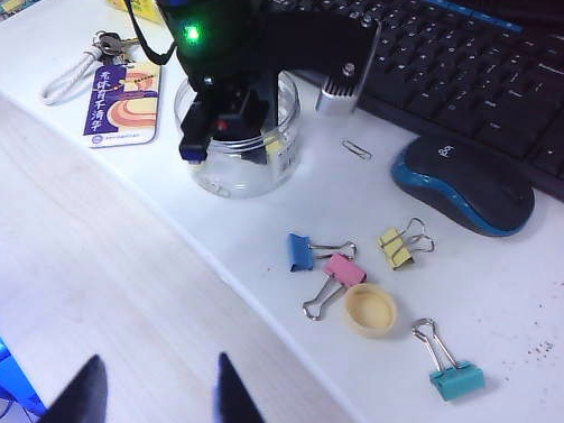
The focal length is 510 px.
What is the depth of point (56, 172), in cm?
53.8
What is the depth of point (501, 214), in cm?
34.9
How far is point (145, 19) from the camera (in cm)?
59.1
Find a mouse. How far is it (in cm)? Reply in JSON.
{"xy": [460, 180], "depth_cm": 35.7}
